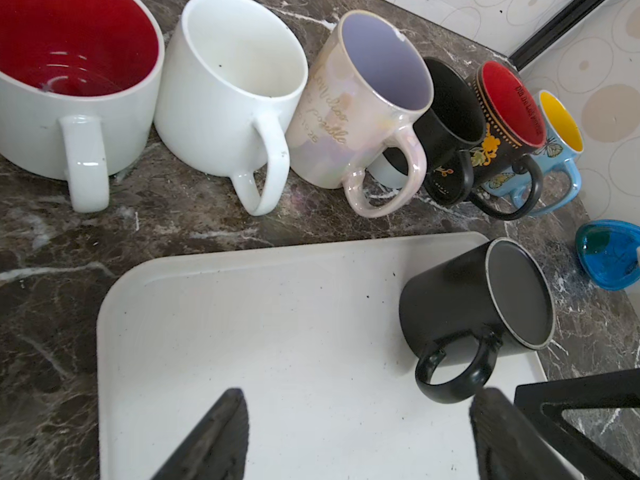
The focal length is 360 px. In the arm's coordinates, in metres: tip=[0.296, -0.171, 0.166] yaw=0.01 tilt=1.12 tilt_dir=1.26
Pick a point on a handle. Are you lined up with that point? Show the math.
Handle: at (82, 129)
Going straight down, the gripper lands at: (208, 434)
Error right in the image ≈ -0.100 m
Error up in the image ≈ 0.115 m
Image right, in the arm's axes = (cos(yaw), sin(yaw)) = (cos(0.01), sin(0.01)) = (1.000, 0.010)
Image up, in the arm's axes = (-sin(yaw), cos(yaw)) = (-0.010, 1.000)
Move = error right × image right + error up × image up = -0.100 × (1.000, 0.010) + 0.115 × (-0.010, 1.000) = (-0.101, 0.114) m
New position = tip + move = (0.296, -0.171) + (-0.101, 0.114) = (0.195, -0.057) m
Length of the move = √((-0.101)² + 0.114²) = 0.152 m
Lined up (within 0.02 m)? 0.152 ≥ 0.02, so no
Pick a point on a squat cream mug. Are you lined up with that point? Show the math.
Squat cream mug: at (57, 45)
Going straight down, the gripper lands at: (208, 434)
Error right in the image ≈ -0.138 m
Error up in the image ≈ 0.191 m
Image right, in the arm's axes = (cos(yaw), sin(yaw)) = (cos(0.01), sin(0.01)) = (1.000, 0.010)
Image up, in the arm's axes = (-sin(yaw), cos(yaw)) = (-0.010, 1.000)
Move = error right × image right + error up × image up = -0.138 × (1.000, 0.010) + 0.191 × (-0.010, 1.000) = (-0.140, 0.190) m
New position = tip + move = (0.296, -0.171) + (-0.140, 0.190) = (0.156, 0.019) m
Length of the move = √((-0.140)² + 0.190²) = 0.236 m
Lined up (within 0.02 m)? 0.236 ≥ 0.02, so no
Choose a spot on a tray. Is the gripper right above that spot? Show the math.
Tray: at (276, 322)
Going straight down, the gripper lands at: (208, 434)
Error right in the image ≈ 0.032 m
Error up in the image ≈ 0.064 m
Image right, in the arm's axes = (cos(yaw), sin(yaw)) = (cos(0.01), sin(0.01)) = (1.000, 0.010)
Image up, in the arm's axes = (-sin(yaw), cos(yaw)) = (-0.010, 1.000)
Move = error right × image right + error up × image up = 0.032 × (1.000, 0.010) + 0.064 × (-0.010, 1.000) = (0.031, 0.064) m
New position = tip + move = (0.296, -0.171) + (0.031, 0.064) = (0.327, -0.107) m
Length of the move = √(0.031² + 0.064²) = 0.071 m
Lined up (within 0.02 m)? 0.071 ≥ 0.02, so no
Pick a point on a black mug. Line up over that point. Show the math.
Black mug: at (480, 296)
Going straight down, the gripper lands at: (208, 434)
Error right in the image ≈ 0.148 m
Error up in the image ≈ 0.077 m
Image right, in the arm's axes = (cos(yaw), sin(yaw)) = (cos(0.01), sin(0.01)) = (1.000, 0.010)
Image up, in the arm's axes = (-sin(yaw), cos(yaw)) = (-0.010, 1.000)
Move = error right × image right + error up × image up = 0.148 × (1.000, 0.010) + 0.077 × (-0.010, 1.000) = (0.147, 0.078) m
New position = tip + move = (0.296, -0.171) + (0.147, 0.078) = (0.443, -0.093) m
Length of the move = √(0.147² + 0.078²) = 0.166 m
Lined up to begin with (within 0.02 m)? 0.166 ≥ 0.02, so no
